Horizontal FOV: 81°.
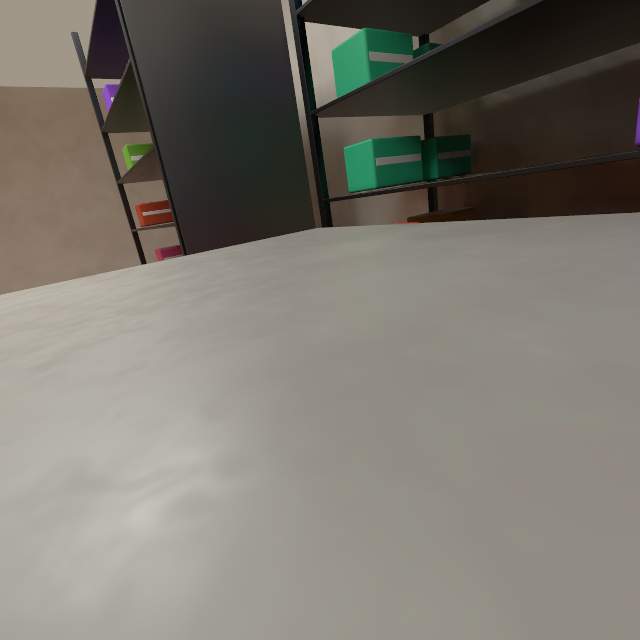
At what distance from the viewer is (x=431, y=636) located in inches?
2.58

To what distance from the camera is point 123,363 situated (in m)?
0.224

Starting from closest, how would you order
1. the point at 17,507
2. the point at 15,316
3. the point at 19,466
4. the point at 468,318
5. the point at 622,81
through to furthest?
the point at 17,507 → the point at 19,466 → the point at 468,318 → the point at 15,316 → the point at 622,81

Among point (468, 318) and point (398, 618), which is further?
point (468, 318)

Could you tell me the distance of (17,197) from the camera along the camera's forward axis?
569.0 centimetres

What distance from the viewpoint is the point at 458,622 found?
2.63 inches

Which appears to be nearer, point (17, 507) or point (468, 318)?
point (17, 507)

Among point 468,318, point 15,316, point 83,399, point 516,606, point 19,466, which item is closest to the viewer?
point 516,606

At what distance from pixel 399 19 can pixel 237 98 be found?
0.921m

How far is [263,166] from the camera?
2220mm

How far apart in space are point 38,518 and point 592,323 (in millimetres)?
229

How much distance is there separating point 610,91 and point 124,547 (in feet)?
7.467

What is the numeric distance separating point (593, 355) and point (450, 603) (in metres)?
0.122

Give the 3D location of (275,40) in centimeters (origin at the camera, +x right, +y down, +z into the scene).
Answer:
(-25.5, -160.5, 213.1)

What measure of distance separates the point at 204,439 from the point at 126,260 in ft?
24.530

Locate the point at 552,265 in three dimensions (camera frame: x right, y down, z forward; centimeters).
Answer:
(17.8, -4.2, 28.5)

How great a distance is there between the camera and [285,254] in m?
0.589

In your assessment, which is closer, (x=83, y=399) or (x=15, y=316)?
(x=83, y=399)

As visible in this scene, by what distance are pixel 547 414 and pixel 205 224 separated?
2170 mm

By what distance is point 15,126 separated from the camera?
5540mm

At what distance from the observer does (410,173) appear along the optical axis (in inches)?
70.43

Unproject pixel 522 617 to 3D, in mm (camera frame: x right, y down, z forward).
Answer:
(36, 53, 66)

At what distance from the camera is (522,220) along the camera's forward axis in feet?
1.779
